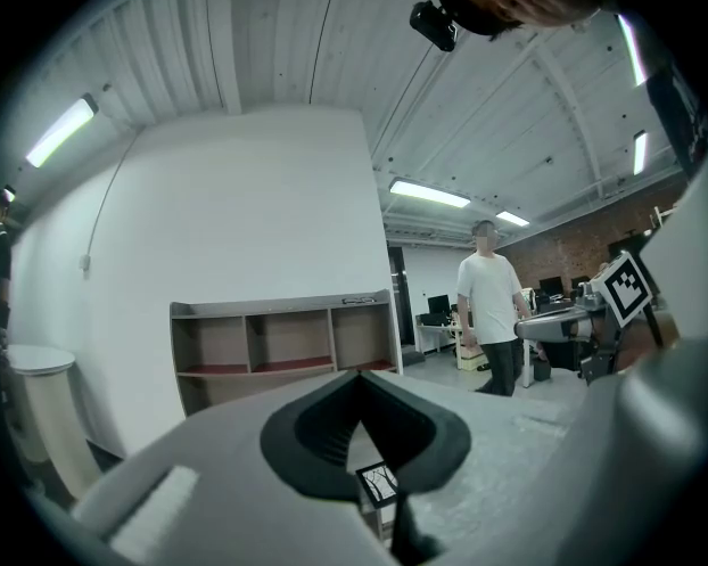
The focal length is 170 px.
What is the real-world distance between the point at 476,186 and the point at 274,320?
3130 millimetres

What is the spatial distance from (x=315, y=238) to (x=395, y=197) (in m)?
1.957

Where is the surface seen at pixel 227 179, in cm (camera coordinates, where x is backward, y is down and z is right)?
(-71.2, -55.2, -67.2)

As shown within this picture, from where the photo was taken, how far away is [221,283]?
631 mm

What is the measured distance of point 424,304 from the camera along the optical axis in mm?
3710

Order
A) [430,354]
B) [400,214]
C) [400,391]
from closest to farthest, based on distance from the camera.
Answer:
[400,391]
[400,214]
[430,354]

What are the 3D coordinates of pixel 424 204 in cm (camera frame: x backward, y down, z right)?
(-262.1, -132.3, 116.8)

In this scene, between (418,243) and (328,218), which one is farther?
(418,243)

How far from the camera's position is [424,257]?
156.51 inches

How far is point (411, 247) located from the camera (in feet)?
12.923

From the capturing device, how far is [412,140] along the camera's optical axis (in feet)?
4.754

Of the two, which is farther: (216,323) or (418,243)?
(418,243)

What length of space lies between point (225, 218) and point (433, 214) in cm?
318.9

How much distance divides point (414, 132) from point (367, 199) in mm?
1250

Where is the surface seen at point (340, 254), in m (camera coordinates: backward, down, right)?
(-0.803, -0.135, -0.062)

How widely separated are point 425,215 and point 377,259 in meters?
2.645

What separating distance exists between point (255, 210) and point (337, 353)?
30.41 inches

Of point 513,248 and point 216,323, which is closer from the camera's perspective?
point 216,323

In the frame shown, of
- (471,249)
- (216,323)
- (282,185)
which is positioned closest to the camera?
(216,323)

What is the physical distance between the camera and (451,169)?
5.998ft

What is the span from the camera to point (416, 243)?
12.412 ft

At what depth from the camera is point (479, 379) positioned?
75.99 inches

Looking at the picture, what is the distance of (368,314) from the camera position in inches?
31.05
